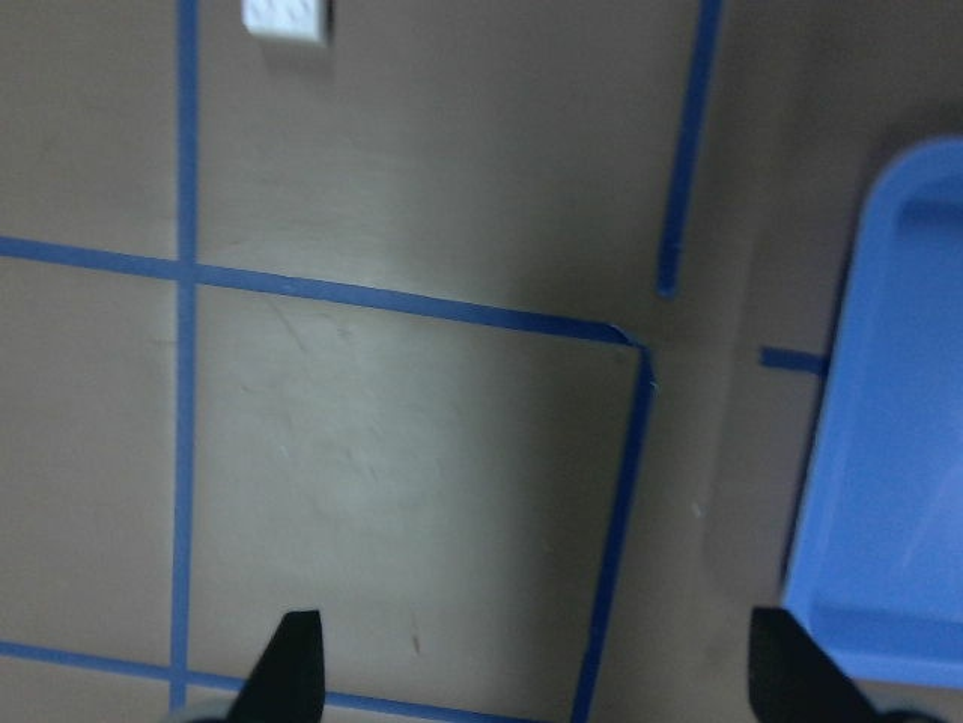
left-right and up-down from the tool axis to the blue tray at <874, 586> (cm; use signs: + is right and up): (+21, -9)
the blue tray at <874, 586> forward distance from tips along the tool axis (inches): 9
